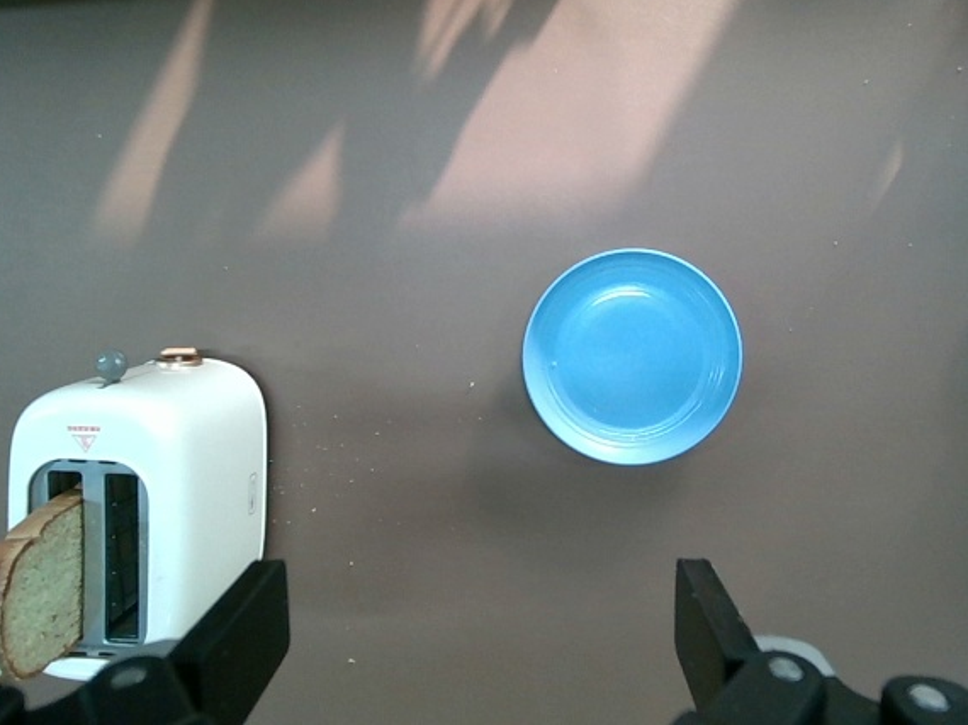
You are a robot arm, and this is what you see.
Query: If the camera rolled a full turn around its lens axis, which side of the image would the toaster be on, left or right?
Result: left
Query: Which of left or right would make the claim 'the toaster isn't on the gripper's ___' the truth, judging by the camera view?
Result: right
